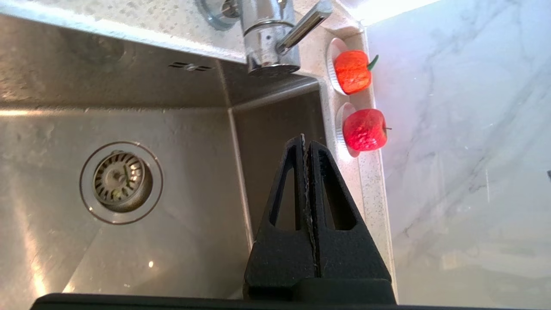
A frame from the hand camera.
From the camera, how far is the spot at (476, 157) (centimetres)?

48.4 cm

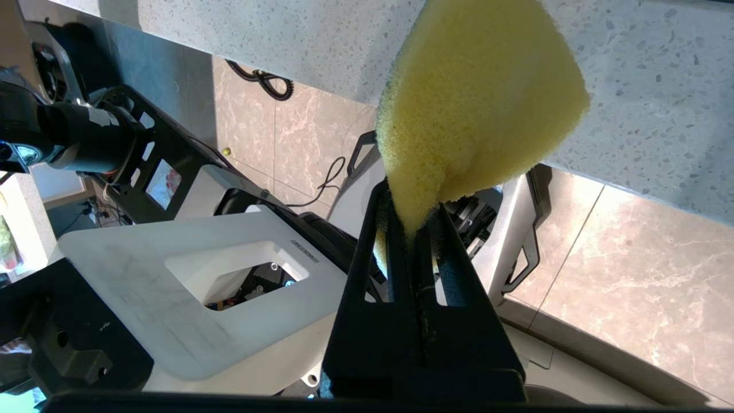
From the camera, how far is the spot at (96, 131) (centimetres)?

47.1 cm

